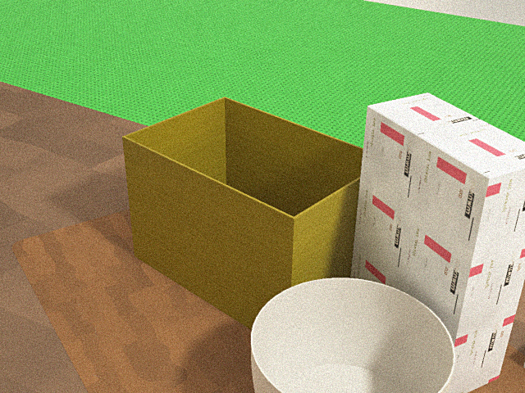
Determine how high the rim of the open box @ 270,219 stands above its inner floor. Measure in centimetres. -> 13.2
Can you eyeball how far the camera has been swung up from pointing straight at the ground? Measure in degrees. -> 59
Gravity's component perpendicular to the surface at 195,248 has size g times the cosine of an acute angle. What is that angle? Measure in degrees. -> 90
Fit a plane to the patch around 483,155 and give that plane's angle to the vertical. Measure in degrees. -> 90
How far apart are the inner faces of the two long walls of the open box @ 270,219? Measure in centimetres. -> 12.9
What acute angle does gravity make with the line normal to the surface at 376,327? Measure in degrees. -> 82
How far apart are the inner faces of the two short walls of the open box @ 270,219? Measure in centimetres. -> 20.1
